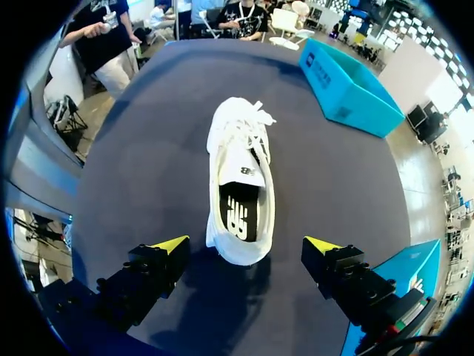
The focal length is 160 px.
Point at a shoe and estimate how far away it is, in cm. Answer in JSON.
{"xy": [241, 222], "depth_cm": 20.9}
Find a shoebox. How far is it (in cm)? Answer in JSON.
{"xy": [352, 98], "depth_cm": 28.3}
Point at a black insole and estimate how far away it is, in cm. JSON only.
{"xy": [239, 198], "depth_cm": 22.0}
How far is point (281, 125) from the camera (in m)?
0.333
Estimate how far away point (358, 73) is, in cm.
45.2
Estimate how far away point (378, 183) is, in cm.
32.4
